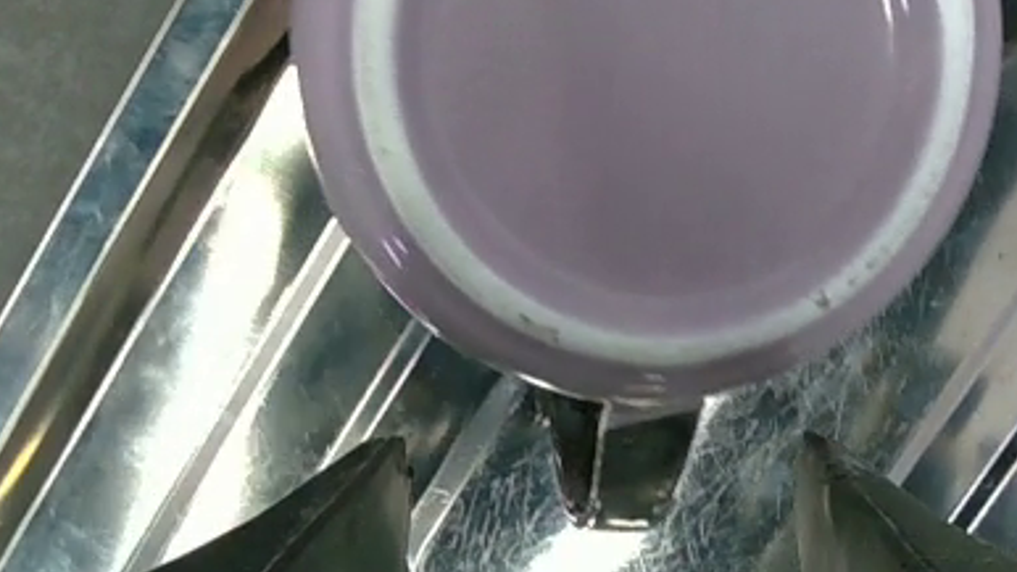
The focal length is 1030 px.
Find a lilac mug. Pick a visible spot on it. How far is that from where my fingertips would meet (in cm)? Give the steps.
Where the fingertips would meet: pixel (597, 461), depth ≈ 14.9 cm
Lilac mug: pixel (646, 11), depth ≈ 11.2 cm
Forward = object depth - fingertip depth = 11.2 - 14.9 = -3.7 cm
Right of the fingertips ≈ 0.5 cm
Down from the fingertips ≈ -5.4 cm
Total distance = √(forward² + right² + down²) = √((-3.7)² + 0.5² + (-5.4)²) = 6.6 cm
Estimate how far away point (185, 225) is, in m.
0.189
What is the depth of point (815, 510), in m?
0.132
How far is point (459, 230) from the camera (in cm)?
11.3
